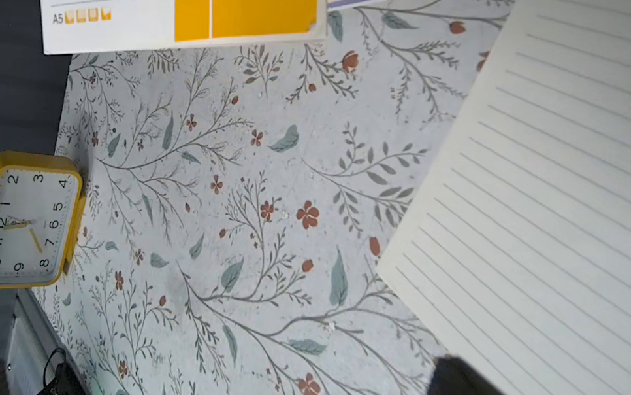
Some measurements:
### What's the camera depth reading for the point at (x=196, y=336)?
The camera is 14.1 inches from the point at (x=196, y=336).

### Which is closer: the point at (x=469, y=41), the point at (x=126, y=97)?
The point at (x=469, y=41) is the nearer one.

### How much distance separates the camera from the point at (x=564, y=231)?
Close to 8.4 inches.

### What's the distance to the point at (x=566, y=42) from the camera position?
The point at (x=566, y=42) sits about 8.2 inches away.

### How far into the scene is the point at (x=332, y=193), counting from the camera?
It's 11.1 inches away.

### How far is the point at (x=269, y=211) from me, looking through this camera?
It's 12.3 inches away.

